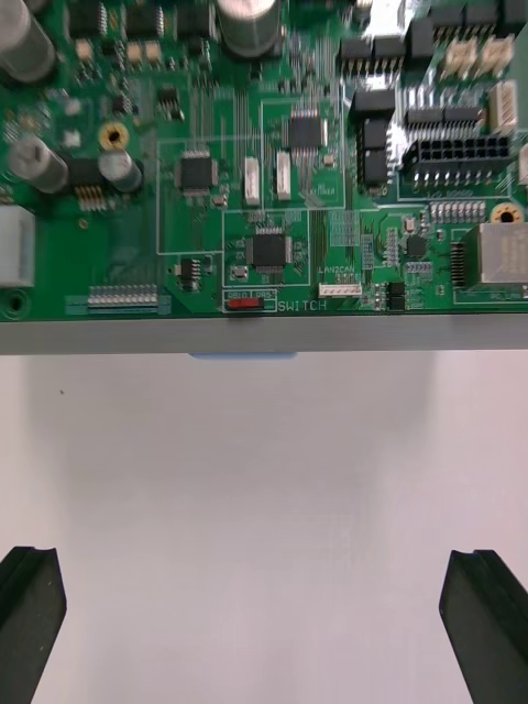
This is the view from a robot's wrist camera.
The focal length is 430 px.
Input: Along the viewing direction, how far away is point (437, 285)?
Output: Around 5.0 inches.
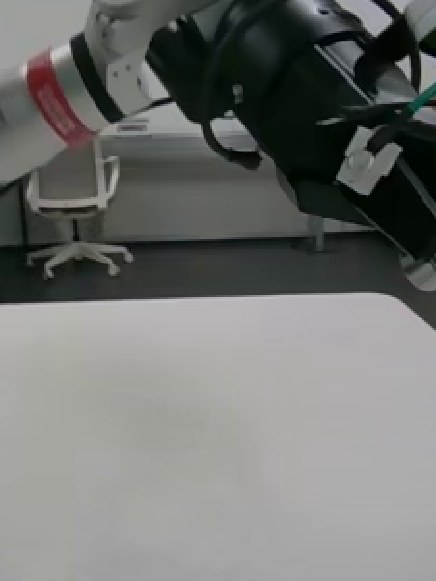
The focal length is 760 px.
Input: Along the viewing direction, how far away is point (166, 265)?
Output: Around 198.6 inches.
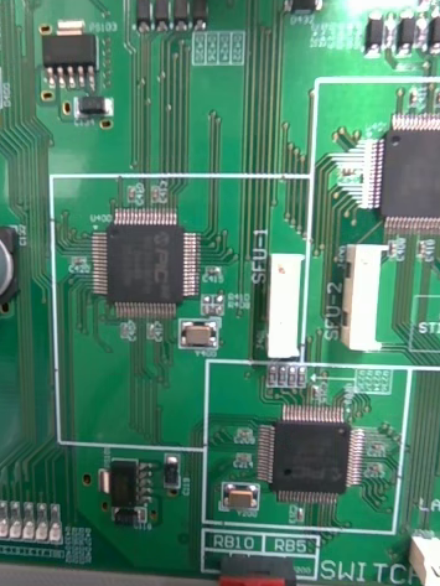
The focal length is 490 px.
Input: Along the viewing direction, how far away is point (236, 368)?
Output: Around 2.5 inches.
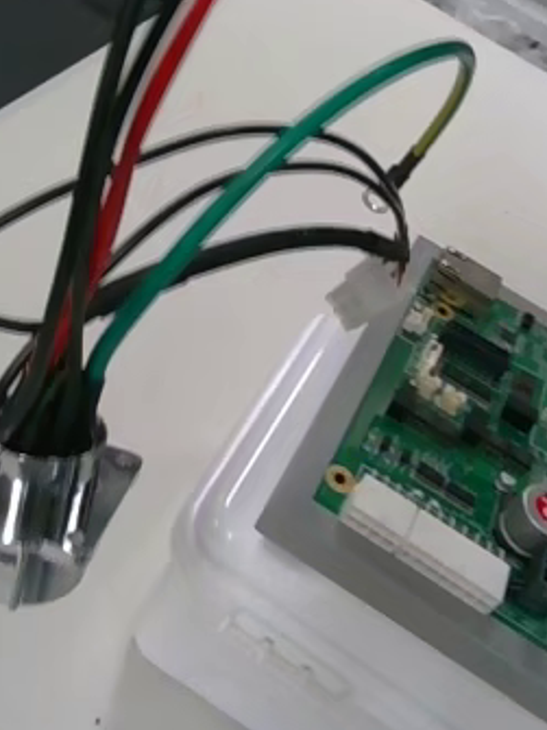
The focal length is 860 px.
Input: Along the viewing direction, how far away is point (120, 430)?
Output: Around 16.7 inches.
